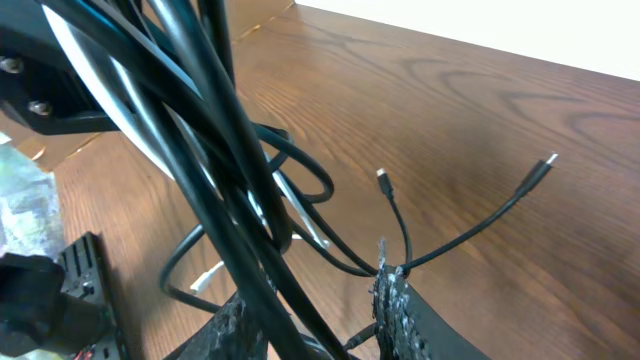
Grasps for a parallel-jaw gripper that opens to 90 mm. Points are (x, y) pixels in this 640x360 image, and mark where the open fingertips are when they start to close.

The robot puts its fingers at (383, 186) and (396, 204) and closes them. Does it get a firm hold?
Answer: No

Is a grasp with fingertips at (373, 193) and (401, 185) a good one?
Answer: Yes

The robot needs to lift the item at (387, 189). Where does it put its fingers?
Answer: [[375, 194], [400, 185]]

